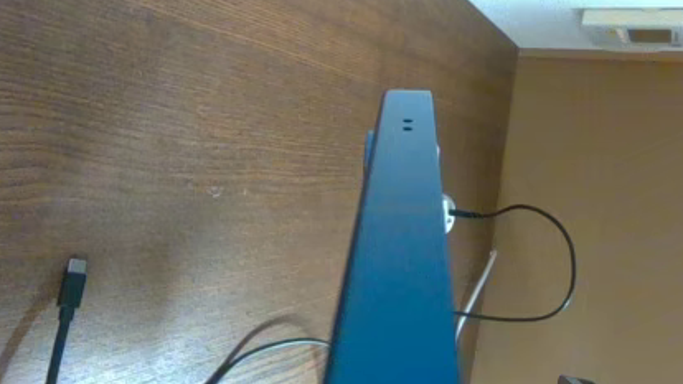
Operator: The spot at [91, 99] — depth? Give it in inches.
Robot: Around 11.7 inches.
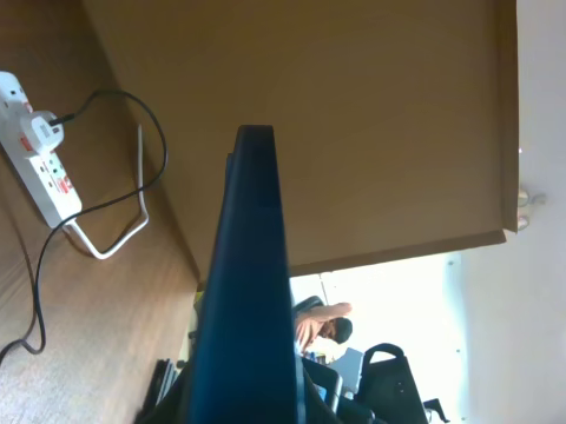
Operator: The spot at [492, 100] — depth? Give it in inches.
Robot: Around 32.7 inches.
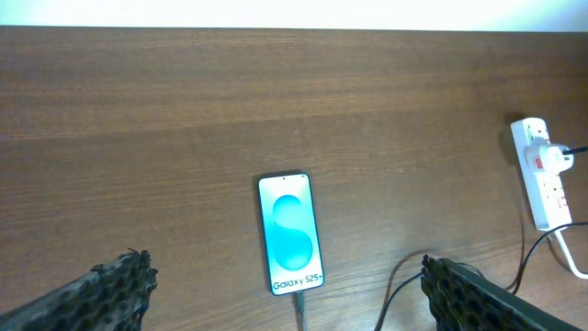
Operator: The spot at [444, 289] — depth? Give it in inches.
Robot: Around 3.5 inches.
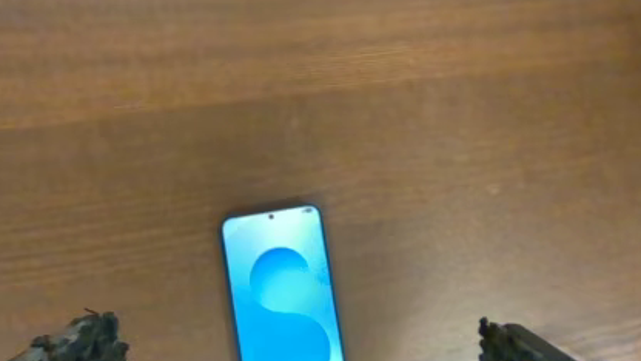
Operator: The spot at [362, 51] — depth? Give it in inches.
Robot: Around 16.1 inches.
